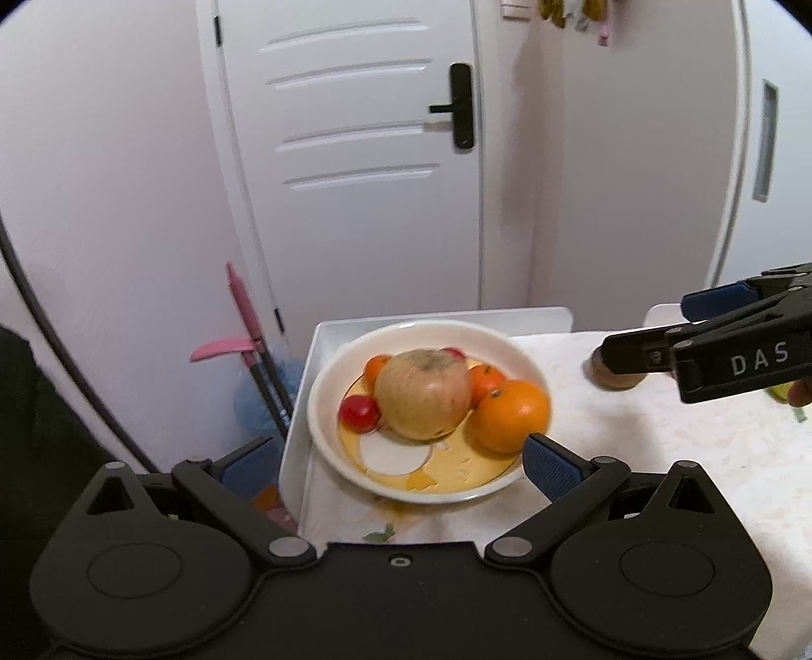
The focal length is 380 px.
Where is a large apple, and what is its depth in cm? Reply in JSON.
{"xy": [420, 393], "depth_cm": 26.0}
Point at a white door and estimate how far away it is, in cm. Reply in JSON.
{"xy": [354, 152], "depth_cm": 101.9}
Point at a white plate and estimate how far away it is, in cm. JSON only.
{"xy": [319, 406], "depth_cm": 29.5}
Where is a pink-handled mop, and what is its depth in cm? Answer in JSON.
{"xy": [243, 303], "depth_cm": 46.0}
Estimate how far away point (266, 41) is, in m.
0.774
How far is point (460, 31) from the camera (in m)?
0.782
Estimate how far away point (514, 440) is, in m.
0.256
